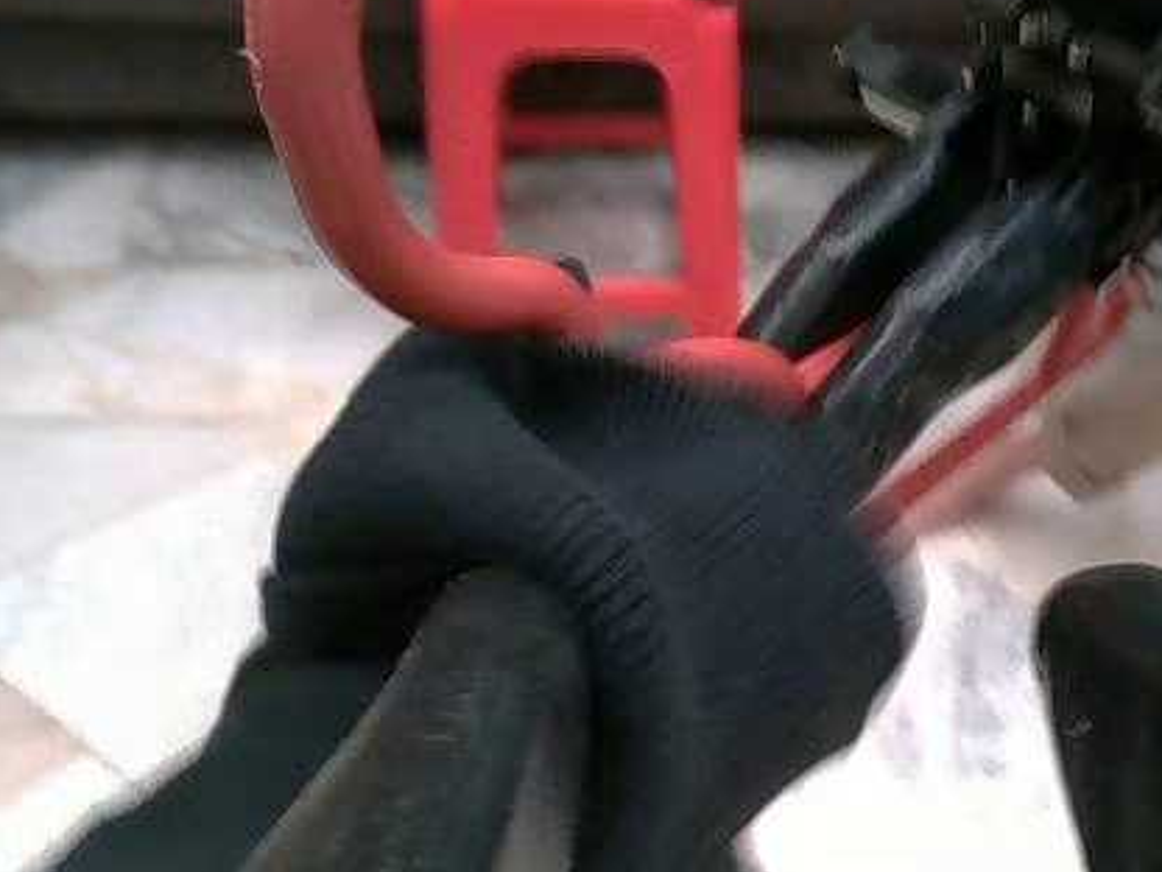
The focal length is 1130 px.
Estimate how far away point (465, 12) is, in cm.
92.4
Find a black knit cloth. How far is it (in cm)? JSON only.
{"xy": [548, 493], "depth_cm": 9.5}
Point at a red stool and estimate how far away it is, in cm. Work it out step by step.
Location: (509, 4)
Edge pixels: (428, 100), (738, 100)
Size in pixels = 738 - 428 = 310 px
True size ~ 27.1 cm
Depth = focal length * true size / size in pixels = 1130 * 27.1 / 310 = 98.8 cm
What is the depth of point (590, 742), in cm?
8.6
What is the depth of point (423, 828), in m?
0.06
